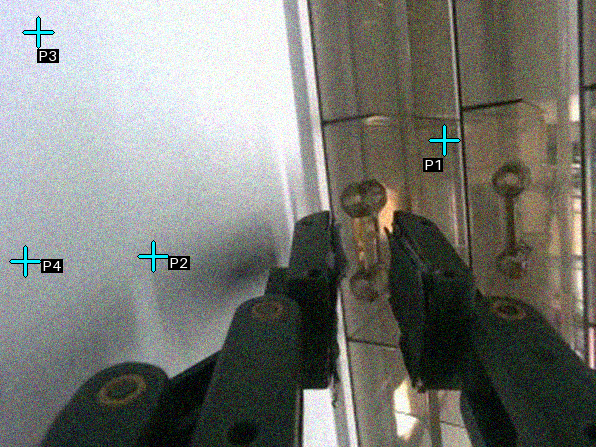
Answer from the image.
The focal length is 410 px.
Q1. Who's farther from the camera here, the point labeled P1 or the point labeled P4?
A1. point labeled P1

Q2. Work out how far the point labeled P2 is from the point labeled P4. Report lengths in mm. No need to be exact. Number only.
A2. 23

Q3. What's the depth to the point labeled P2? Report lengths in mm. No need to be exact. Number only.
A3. 85

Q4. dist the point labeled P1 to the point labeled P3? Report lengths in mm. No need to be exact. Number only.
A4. 111

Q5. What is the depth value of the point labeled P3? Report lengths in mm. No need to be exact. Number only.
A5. 69

